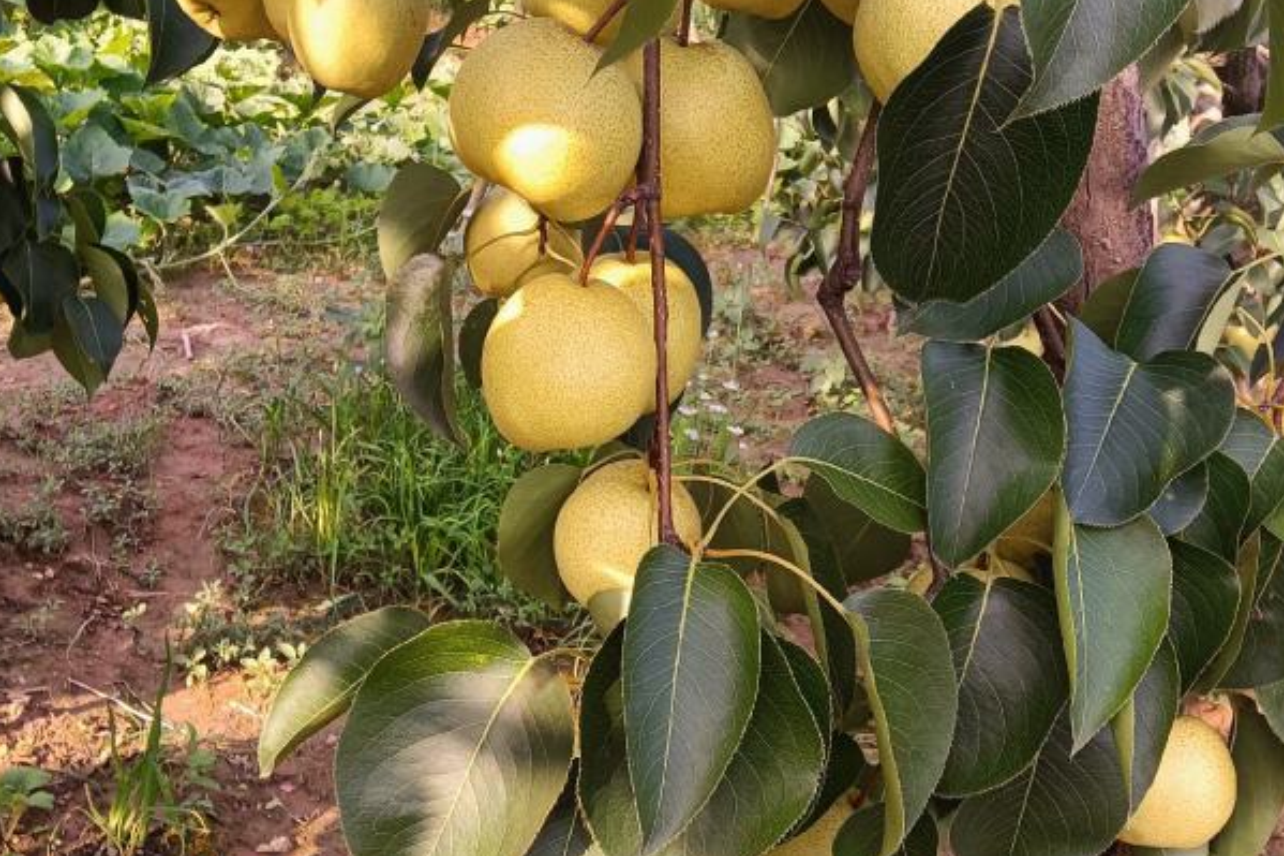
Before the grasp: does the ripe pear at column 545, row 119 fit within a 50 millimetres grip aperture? no
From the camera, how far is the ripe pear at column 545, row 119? Roughly 765 millimetres from the viewpoint.
